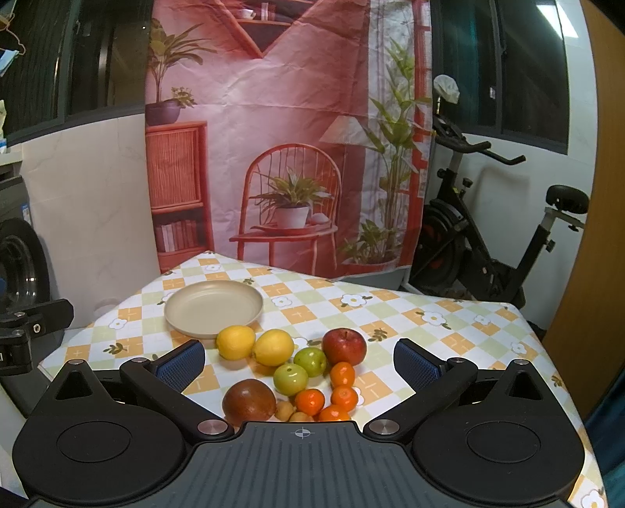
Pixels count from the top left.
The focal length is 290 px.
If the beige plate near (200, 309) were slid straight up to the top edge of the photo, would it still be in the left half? yes
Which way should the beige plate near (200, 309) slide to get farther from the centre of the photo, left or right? left
